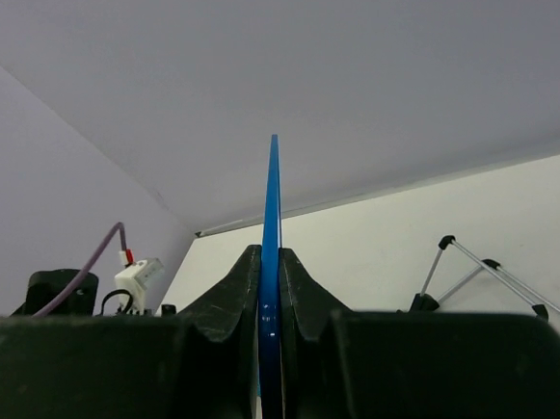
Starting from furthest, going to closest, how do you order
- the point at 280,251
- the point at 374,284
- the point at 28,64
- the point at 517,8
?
the point at 28,64
the point at 374,284
the point at 517,8
the point at 280,251

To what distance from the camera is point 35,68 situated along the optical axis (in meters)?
0.82

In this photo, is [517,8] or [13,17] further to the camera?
[13,17]

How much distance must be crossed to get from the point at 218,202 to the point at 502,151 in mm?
674

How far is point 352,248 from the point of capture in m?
0.73

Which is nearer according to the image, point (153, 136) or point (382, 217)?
point (382, 217)

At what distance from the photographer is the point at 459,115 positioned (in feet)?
2.09

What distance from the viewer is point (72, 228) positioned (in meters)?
0.89

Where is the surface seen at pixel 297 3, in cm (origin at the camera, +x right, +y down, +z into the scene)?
(2.6, -30.9, 55.9)

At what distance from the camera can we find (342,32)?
1.891 ft

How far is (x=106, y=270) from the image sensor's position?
0.94m

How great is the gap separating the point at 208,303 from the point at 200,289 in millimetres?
876

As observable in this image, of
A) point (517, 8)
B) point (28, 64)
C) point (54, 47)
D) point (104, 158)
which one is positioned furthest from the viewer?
point (104, 158)

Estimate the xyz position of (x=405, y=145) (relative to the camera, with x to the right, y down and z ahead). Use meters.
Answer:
(0.236, -0.120, 0.718)

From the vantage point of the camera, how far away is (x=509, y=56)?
1.779 feet

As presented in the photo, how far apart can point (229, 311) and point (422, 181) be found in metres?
0.73

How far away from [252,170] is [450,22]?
19.89 inches

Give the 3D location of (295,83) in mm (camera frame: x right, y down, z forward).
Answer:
(27, -225, 672)

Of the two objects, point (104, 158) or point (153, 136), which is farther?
point (104, 158)

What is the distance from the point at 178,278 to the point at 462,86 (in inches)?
31.69

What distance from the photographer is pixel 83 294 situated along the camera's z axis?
0.41m

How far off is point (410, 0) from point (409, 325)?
0.59 meters

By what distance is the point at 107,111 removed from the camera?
86.3 cm
